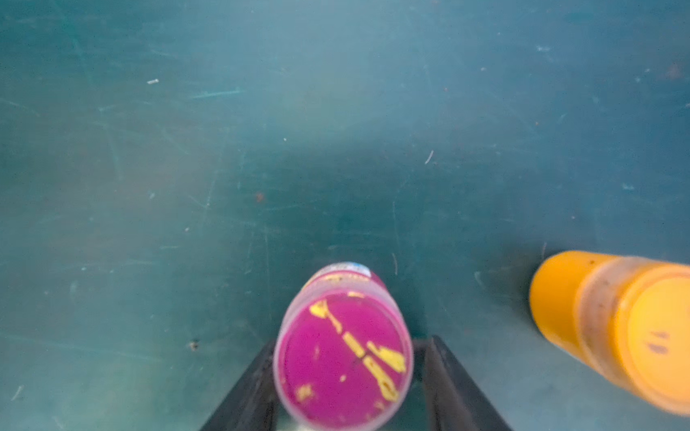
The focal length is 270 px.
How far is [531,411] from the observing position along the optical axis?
0.10 meters

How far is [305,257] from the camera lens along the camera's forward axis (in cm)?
10.2

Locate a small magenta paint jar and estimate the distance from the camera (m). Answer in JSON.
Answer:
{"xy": [344, 348], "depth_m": 0.058}

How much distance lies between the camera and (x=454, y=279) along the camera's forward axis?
0.330 feet

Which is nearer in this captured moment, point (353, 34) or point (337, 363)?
point (337, 363)

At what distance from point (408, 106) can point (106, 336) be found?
13.7 centimetres

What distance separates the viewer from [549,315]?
8.7 centimetres

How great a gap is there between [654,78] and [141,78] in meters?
0.20

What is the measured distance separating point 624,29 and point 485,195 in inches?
3.36

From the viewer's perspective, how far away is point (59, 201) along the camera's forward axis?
10.4 centimetres

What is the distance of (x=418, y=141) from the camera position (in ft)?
0.34

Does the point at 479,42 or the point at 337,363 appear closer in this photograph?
the point at 337,363

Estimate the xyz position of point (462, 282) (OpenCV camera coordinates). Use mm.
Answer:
(43, 23, 100)

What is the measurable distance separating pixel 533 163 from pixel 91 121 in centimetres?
17.0

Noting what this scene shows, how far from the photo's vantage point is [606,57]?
0.10 metres

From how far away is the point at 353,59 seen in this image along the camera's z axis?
0.10 m

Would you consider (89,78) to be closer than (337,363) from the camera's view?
No

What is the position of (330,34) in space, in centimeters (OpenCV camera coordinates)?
(-0.6, -6.7, 10.6)
